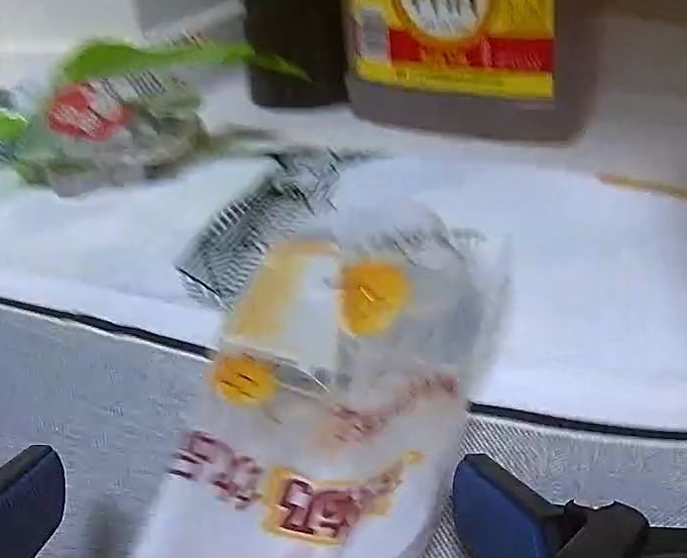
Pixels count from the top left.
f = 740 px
**I'm trying to figure out how much farther back the spot at pixel x=680, y=126 is than the spot at pixel x=346, y=215. Any idea?
A. 10.5cm B. 47.5cm C. 101.2cm D. 22.3cm**
A.

**I'm trying to figure out how much farther back the spot at pixel x=334, y=67 is than the spot at pixel x=580, y=435. Any idea?
A. 52.9cm B. 25.2cm**
B.

**I'm trying to figure out how much farther back the spot at pixel x=90, y=415 is than the spot at pixel x=10, y=555. Any idea?
A. 5.5cm B. 11.3cm C. 2.7cm D. 23.0cm**
B.

**What is the true 3D distance from the spot at pixel x=166, y=432 to the spot at pixel x=10, y=555?
A. 5.2cm B. 10.4cm**
B.

**Find the real distance, not the image one, between the spot at pixel x=580, y=435 and the spot at pixel x=346, y=215.
A. 14.2cm B. 6.9cm**
A.

**Where along the depth axis is the spot at pixel x=166, y=432, counting from the camera?
A. 6.7cm B. 20.3cm C. 11.7cm**
B.

